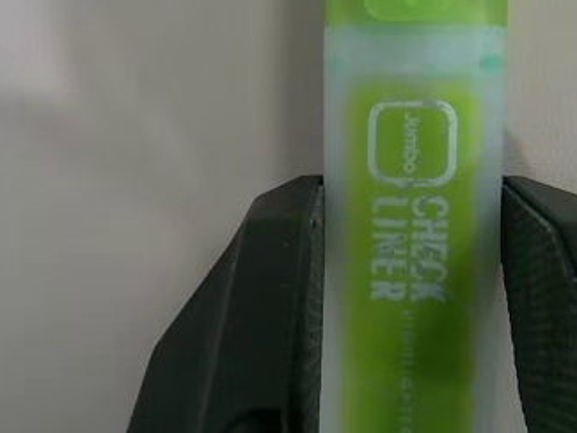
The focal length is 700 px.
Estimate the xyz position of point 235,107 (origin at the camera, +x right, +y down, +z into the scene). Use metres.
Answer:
(-0.008, -0.017, 0.109)

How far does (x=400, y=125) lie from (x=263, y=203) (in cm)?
2.1

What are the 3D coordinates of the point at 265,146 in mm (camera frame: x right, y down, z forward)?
(-3, -11, 106)

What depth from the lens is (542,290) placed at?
0.262 feet

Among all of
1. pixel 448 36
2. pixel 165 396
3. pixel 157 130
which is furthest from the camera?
pixel 157 130

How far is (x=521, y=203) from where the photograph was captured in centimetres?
8.8

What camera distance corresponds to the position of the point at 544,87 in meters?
0.091

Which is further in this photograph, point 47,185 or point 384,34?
point 47,185

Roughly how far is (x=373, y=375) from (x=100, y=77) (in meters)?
0.070

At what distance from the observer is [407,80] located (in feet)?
0.296

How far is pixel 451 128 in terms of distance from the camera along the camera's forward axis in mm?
91

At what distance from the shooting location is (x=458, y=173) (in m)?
0.092

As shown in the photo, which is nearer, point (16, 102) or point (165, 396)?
point (165, 396)

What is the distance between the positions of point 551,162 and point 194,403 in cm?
5.7

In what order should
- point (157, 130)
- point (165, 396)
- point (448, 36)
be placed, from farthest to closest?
point (157, 130) > point (448, 36) > point (165, 396)

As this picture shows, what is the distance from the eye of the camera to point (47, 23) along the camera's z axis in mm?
129

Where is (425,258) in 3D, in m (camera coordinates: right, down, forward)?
(0.018, 0.006, 0.094)

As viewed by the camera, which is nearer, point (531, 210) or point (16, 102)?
point (531, 210)

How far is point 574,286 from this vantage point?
0.069m

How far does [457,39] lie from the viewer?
0.293 feet

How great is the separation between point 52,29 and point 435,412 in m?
0.093

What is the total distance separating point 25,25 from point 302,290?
0.087m
